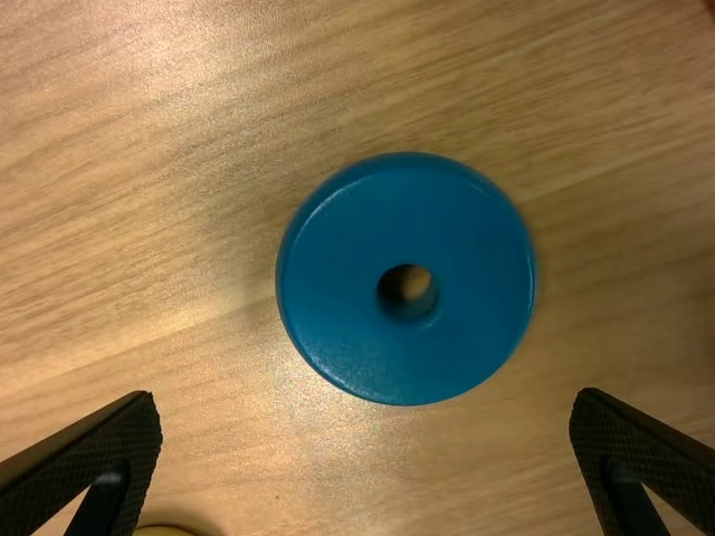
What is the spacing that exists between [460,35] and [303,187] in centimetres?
5.6

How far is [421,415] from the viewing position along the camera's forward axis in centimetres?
13.9

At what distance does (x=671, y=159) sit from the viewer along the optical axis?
11.5 centimetres

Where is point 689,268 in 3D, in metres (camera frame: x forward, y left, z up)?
(0.123, -0.094, -0.001)

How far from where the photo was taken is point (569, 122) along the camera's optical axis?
11.4cm

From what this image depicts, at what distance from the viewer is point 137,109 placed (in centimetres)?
11.6

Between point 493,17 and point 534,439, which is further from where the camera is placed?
point 534,439

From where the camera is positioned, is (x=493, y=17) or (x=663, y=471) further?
(x=493, y=17)

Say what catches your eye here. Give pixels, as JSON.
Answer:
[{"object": "dark blue ring", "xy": [408, 280]}]

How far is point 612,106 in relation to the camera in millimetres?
112

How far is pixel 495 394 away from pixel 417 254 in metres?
0.060

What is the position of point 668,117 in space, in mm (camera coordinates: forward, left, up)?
(113, -80, 39)

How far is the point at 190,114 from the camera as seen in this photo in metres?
0.116

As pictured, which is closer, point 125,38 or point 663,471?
point 663,471

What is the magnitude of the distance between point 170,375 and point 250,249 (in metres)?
0.050

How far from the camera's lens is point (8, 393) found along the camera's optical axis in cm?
14.1

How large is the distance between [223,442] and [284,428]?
2.1cm

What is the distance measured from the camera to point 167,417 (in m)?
0.142
